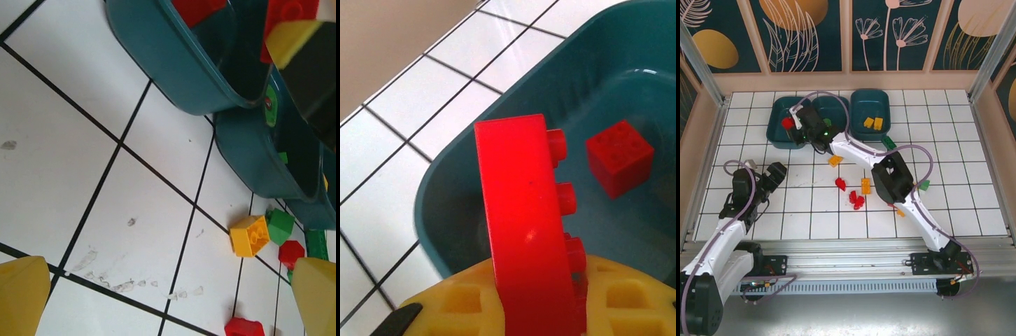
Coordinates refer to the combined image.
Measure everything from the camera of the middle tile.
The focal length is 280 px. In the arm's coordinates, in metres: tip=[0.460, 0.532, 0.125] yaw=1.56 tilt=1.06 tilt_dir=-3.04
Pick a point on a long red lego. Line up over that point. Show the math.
Long red lego: at (524, 224)
Spot straight below the gripper: (544, 273)
Error right in the image ≈ 0.001 m
Error up in the image ≈ 0.005 m
Image right, in the arm's axes = (cos(yaw), sin(yaw)) = (cos(1.56), sin(1.56)) = (0.011, 1.000)
Image up, in the arm's axes = (-sin(yaw), cos(yaw)) = (-1.000, 0.011)
Move = error right × image right + error up × image up = 0.001 × (0.011, 1.000) + 0.005 × (-1.000, 0.011) = (-0.005, 0.001) m
Goal = tip + move = (0.460, 0.532) + (-0.005, 0.001) = (0.455, 0.533) m
Distance to move = √((-0.005)² + 0.001²) = 0.005 m
Lined up before the move (within 0.02 m)? 0.005 < 0.02, so yes
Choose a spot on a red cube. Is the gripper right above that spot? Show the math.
Red cube: at (619, 157)
Spot straight below the gripper: (544, 273)
Error right in the image ≈ 0.040 m
Error up in the image ≈ 0.080 m
Image right, in the arm's axes = (cos(yaw), sin(yaw)) = (cos(1.56), sin(1.56)) = (0.011, 1.000)
Image up, in the arm's axes = (-sin(yaw), cos(yaw)) = (-1.000, 0.011)
Move = error right × image right + error up × image up = 0.040 × (0.011, 1.000) + 0.080 × (-1.000, 0.011) = (-0.080, 0.041) m
Goal = tip + move = (0.460, 0.532) + (-0.080, 0.041) = (0.380, 0.573) m
Distance to move = √((-0.080)² + 0.041²) = 0.090 m
Lined up (within 0.02 m)? 0.090 ≥ 0.02, so no
